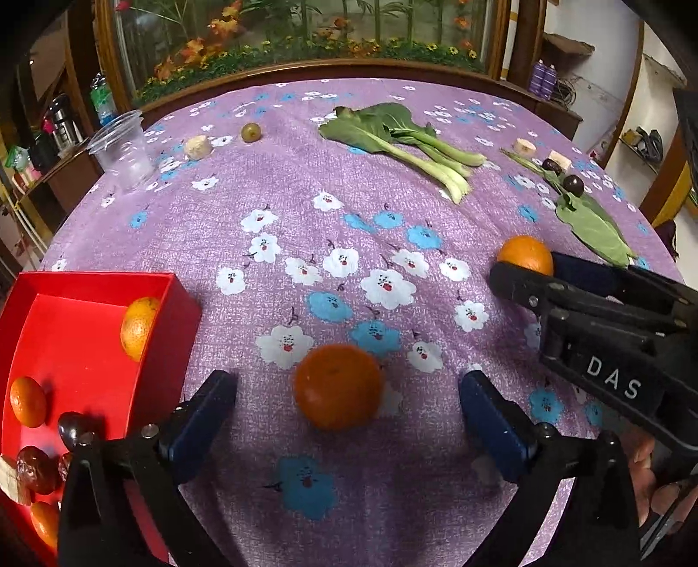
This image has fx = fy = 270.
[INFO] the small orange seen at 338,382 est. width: 3.2 centimetres
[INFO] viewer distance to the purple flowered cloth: 15.9 centimetres
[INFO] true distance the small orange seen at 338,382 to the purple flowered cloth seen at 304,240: 9.7 centimetres
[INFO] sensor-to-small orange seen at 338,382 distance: 8.8 centimetres
